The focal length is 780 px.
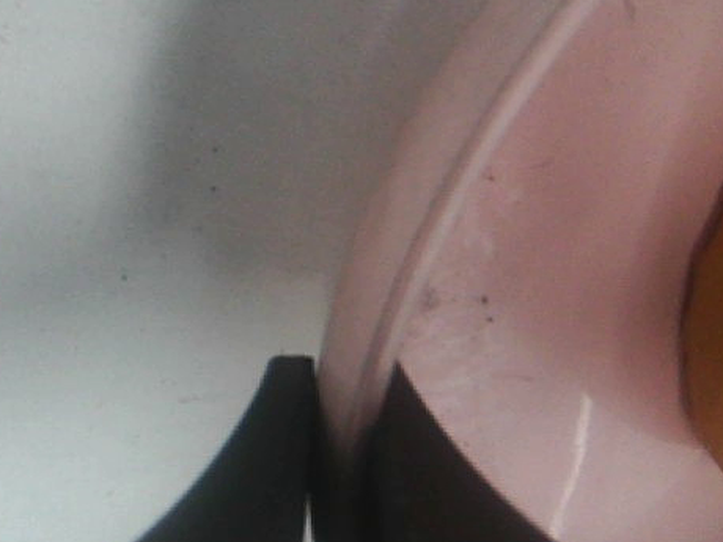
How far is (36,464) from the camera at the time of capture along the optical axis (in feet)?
0.50

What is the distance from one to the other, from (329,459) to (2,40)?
83 millimetres

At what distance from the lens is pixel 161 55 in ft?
0.43

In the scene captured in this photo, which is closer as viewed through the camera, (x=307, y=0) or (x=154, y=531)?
(x=154, y=531)

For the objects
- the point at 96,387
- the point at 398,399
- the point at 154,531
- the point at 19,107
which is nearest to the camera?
the point at 154,531

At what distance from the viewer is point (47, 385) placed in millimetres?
147

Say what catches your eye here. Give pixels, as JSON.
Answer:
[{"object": "round pink plate", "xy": [565, 285]}]

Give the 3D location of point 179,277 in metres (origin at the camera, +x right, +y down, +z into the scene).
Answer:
(-0.035, 0.001, 0.150)

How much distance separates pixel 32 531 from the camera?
15.7 centimetres

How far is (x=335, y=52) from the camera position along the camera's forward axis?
0.15m

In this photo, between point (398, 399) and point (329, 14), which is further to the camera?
point (329, 14)

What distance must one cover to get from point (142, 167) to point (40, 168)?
17 millimetres

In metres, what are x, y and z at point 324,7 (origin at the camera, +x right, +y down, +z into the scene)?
(-0.007, -0.049, 0.142)

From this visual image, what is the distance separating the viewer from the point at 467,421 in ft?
0.41

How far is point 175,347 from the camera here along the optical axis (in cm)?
15.5

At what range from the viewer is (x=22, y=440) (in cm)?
14.9

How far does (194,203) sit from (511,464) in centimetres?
7.2

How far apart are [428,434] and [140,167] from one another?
2.97 inches
